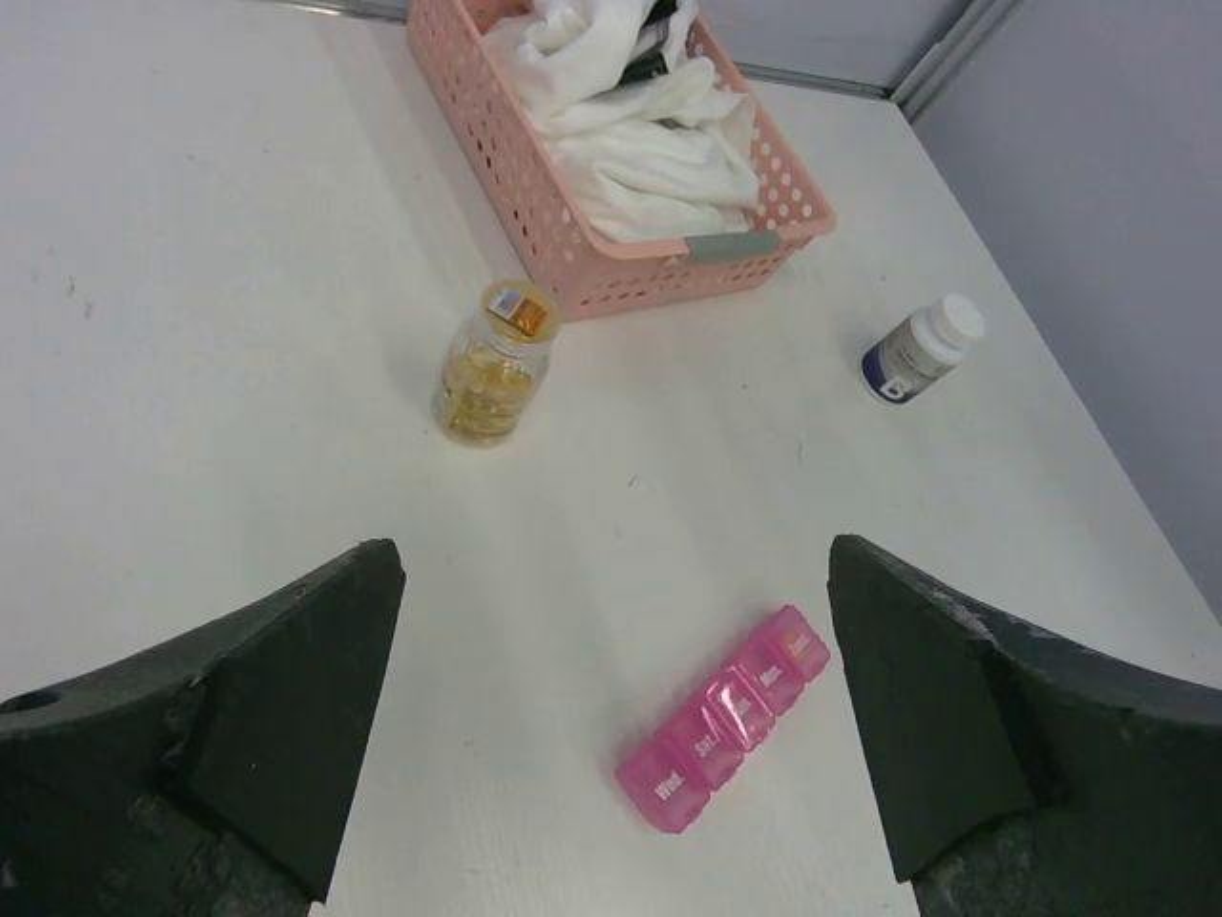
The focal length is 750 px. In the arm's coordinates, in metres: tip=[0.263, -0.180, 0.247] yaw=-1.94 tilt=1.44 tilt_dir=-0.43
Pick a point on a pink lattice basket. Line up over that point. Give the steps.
Pink lattice basket: pixel (596, 276)
Where the gripper would land: (411, 753)
Gap right in the image ≈ 0.063 m
Gap up in the image ≈ 0.259 m
Image right, in the arm's axes = (cos(yaw), sin(yaw)) = (cos(-1.94), sin(-1.94)) = (-0.361, -0.933)
Image up, in the arm's axes = (-sin(yaw), cos(yaw)) = (0.933, -0.361)
Move = gap right × image right + gap up × image up = 0.063 × (-0.361, -0.933) + 0.259 × (0.933, -0.361) = (0.219, -0.152) m
Goal = tip + move = (0.263, -0.180) + (0.219, -0.152) = (0.482, -0.332) m
Length of the move = √(0.219² + (-0.152)²) = 0.267 m
Lined up before moving (within 0.02 m)? 0.267 ≥ 0.02, so no
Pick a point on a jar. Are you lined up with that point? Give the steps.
Jar: pixel (499, 358)
Where the gripper would land: (411, 753)
Gap right in the image ≈ 0.005 m
Gap up in the image ≈ 0.164 m
Image right, in the arm's axes = (cos(yaw), sin(yaw)) = (cos(-1.94), sin(-1.94)) = (-0.361, -0.933)
Image up, in the arm's axes = (-sin(yaw), cos(yaw)) = (0.933, -0.361)
Move = gap right × image right + gap up × image up = 0.005 × (-0.361, -0.933) + 0.164 × (0.933, -0.361) = (0.151, -0.064) m
Goal = tip + move = (0.263, -0.180) + (0.151, -0.064) = (0.414, -0.244) m
Length of the move = √(0.151² + (-0.064)²) = 0.164 m
Lined up (within 0.02 m)? 0.164 ≥ 0.02, so no
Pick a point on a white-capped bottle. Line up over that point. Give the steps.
White-capped bottle: pixel (927, 344)
Where the gripper would land: (411, 753)
Gap right in the image ≈ 0.309 m
Gap up in the image ≈ 0.278 m
Image right, in the arm's axes = (cos(yaw), sin(yaw)) = (cos(-1.94), sin(-1.94)) = (-0.361, -0.933)
Image up, in the arm's axes = (-sin(yaw), cos(yaw)) = (0.933, -0.361)
Move = gap right × image right + gap up × image up = 0.309 × (-0.361, -0.933) + 0.278 × (0.933, -0.361) = (0.148, -0.389) m
Goal = tip + move = (0.263, -0.180) + (0.148, -0.389) = (0.411, -0.569) m
Length of the move = √(0.148² + (-0.389)²) = 0.416 m
Lined up before moving (within 0.02 m)? 0.416 ≥ 0.02, so no
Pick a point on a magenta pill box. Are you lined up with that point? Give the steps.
Magenta pill box: pixel (697, 749)
Where the gripper would land: (411, 753)
Gap right in the image ≈ 0.134 m
Gap up in the image ≈ 0.006 m
Image right, in the arm's axes = (cos(yaw), sin(yaw)) = (cos(-1.94), sin(-1.94)) = (-0.361, -0.933)
Image up, in the arm's axes = (-sin(yaw), cos(yaw)) = (0.933, -0.361)
Move = gap right × image right + gap up × image up = 0.134 × (-0.361, -0.933) + 0.006 × (0.933, -0.361) = (-0.043, -0.127) m
Goal = tip + move = (0.263, -0.180) + (-0.043, -0.127) = (0.220, -0.307) m
Length of the move = √((-0.043)² + (-0.127)²) = 0.134 m
Lined up (within 0.02 m)? 0.134 ≥ 0.02, so no
